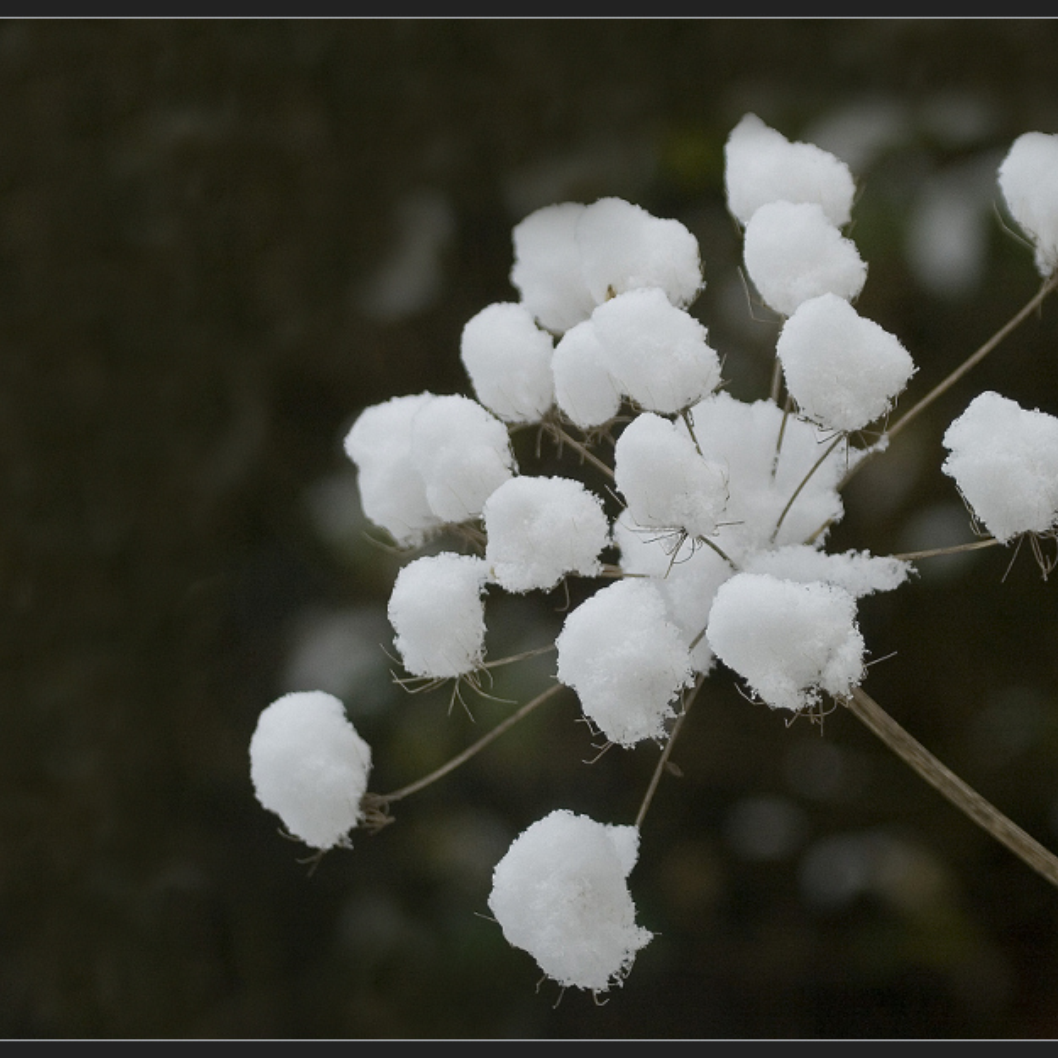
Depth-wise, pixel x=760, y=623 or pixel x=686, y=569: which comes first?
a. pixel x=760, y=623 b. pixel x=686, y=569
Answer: a. pixel x=760, y=623
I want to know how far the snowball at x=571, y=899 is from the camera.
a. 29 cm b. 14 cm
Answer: b. 14 cm
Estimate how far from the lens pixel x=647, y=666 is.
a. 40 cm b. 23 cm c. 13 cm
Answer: c. 13 cm
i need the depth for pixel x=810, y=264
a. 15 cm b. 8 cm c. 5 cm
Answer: a. 15 cm
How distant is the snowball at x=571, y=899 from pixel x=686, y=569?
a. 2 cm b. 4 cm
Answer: b. 4 cm
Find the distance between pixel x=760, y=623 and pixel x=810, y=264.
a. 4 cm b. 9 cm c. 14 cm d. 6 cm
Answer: a. 4 cm
